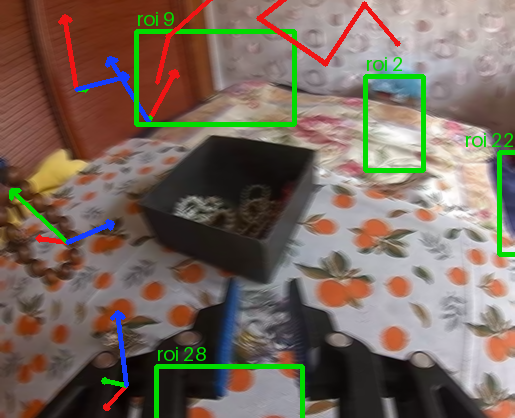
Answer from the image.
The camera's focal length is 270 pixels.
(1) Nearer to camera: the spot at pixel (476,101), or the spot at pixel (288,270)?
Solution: spot at pixel (288,270)
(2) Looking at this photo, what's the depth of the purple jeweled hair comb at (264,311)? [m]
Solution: 0.204
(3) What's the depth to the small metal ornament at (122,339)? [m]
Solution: 0.190
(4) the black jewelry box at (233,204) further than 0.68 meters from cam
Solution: No
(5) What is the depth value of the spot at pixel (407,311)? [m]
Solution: 0.185
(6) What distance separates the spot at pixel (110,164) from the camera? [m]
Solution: 0.411
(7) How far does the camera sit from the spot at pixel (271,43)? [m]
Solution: 1.834
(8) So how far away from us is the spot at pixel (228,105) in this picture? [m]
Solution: 1.218
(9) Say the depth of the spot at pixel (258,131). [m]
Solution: 1.063
